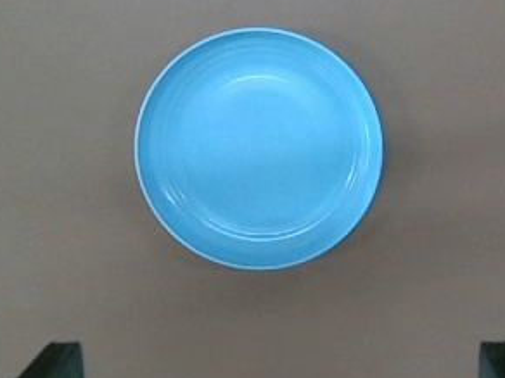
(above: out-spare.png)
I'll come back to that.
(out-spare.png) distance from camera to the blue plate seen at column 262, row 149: 0.554 m
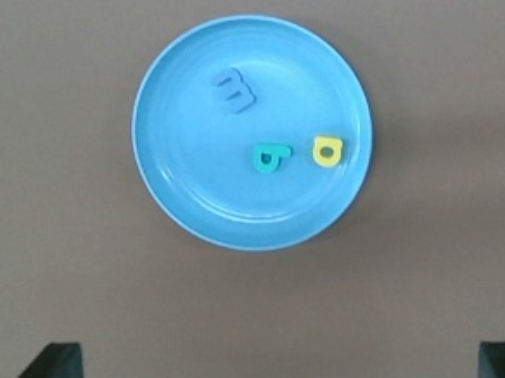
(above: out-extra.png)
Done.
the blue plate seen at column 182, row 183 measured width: 0.198 m
